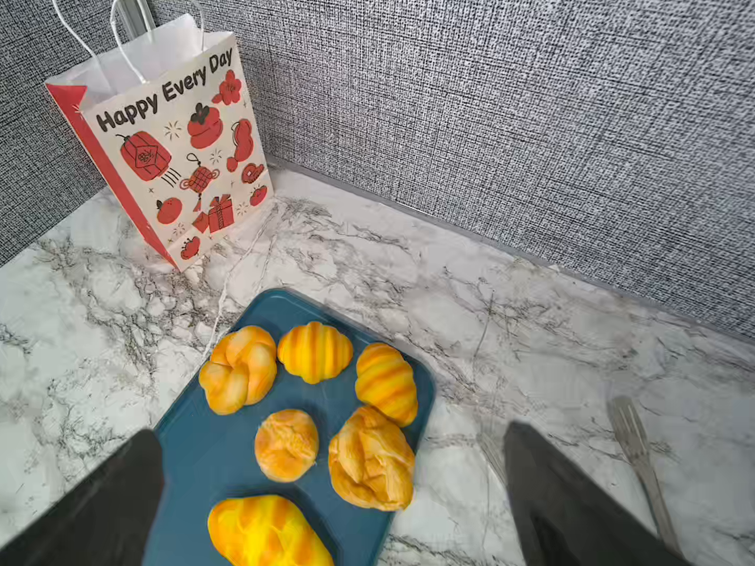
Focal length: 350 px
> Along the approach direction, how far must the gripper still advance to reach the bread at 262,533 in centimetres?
11.8 cm
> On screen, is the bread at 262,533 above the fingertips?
no
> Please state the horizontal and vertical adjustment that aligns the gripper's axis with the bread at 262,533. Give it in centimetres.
6.5 cm left / 27.1 cm down
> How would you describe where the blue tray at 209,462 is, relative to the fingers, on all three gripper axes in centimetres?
13.9 cm left / 28.6 cm down / 19.1 cm forward
